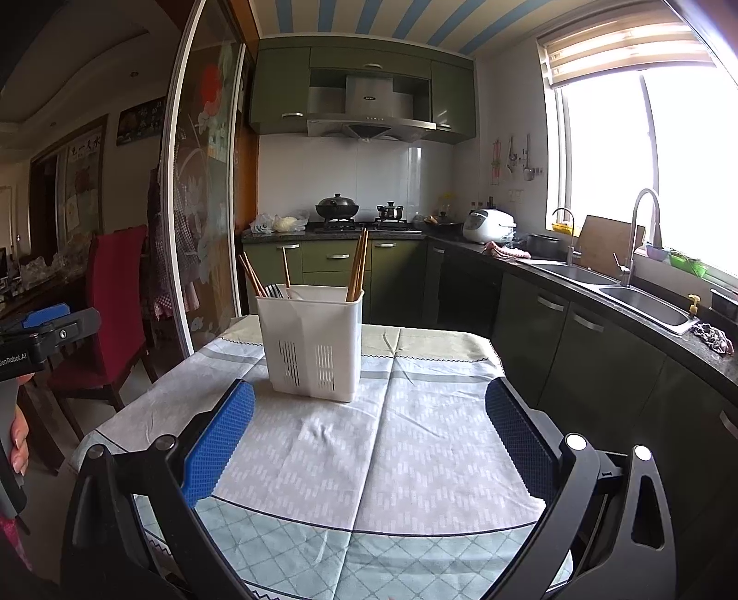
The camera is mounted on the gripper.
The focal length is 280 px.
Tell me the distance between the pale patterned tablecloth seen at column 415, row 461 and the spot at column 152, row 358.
2.15 m
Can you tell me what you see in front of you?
I see a kitchen with green cabinets, a stove, a sink by a bright window, and a cloth-covered table between my gripper's jaws with a white utensil holder on it.
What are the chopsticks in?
A white plastic holder
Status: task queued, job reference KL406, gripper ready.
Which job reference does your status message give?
The job reference is KL406.
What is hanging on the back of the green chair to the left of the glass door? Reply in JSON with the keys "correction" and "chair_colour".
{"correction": "The chair to the left of the glass door is red, not green, and nothing can be seen hanging on its back.", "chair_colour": "red"}
